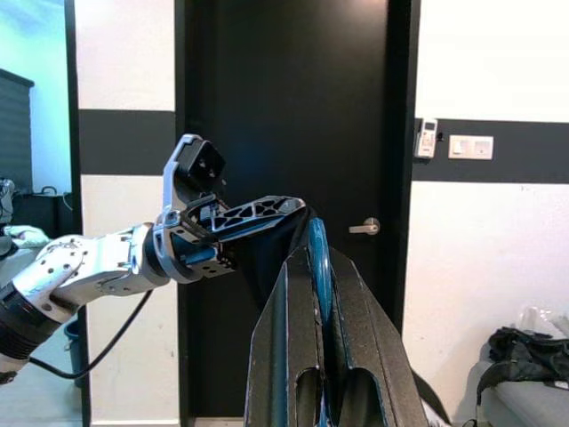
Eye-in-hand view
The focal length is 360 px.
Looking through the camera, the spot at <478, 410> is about 117 cm away.
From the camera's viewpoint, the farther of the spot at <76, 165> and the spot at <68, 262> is the spot at <76, 165>.
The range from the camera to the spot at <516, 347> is 112 cm.
